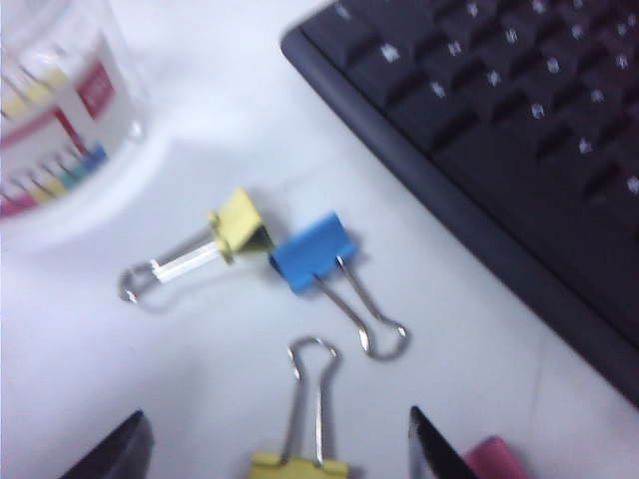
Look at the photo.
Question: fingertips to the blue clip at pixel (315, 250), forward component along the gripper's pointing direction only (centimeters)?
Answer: Around 5.9 cm.

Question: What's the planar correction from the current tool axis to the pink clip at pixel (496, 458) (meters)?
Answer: Right: 0.052 m, then down: 0.027 m.

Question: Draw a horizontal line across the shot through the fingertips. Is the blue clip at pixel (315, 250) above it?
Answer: Yes.

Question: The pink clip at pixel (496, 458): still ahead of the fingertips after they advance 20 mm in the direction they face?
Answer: No.

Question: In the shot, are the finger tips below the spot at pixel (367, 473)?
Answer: No.

